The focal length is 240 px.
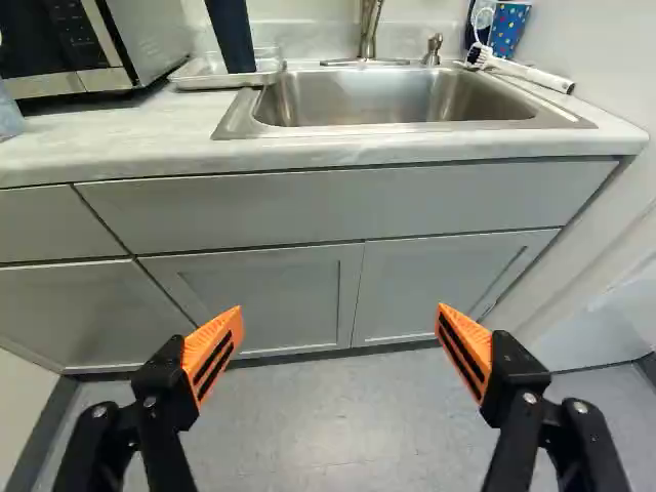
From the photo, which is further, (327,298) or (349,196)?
(327,298)

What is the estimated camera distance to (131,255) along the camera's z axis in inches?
18.44

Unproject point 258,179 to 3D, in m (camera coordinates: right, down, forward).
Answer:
(-0.120, -0.117, 0.376)

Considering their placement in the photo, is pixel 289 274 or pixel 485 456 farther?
pixel 485 456

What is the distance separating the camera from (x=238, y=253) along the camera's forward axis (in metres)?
0.492

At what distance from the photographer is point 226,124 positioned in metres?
0.387

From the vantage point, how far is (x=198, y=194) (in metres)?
0.381

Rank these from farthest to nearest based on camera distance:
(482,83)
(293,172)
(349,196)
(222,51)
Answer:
(482,83) > (222,51) > (349,196) > (293,172)

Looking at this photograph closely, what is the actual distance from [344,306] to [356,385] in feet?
1.206

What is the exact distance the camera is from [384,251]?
55.3cm

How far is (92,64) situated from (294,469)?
105.4 cm

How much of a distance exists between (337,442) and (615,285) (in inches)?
32.58

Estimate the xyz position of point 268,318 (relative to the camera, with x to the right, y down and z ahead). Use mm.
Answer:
(-202, 180, 713)

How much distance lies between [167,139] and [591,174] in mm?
727

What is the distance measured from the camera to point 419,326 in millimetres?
842

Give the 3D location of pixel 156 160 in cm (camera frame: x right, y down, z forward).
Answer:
(-25.0, -13.2, 33.6)

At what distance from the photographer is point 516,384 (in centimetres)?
10.5

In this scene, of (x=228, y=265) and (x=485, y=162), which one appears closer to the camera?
(x=485, y=162)

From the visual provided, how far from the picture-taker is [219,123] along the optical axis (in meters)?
0.389

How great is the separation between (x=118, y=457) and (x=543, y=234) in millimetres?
749

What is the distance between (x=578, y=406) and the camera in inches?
3.96

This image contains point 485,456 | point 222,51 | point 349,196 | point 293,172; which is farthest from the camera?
point 485,456

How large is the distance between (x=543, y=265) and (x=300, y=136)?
25.89 inches
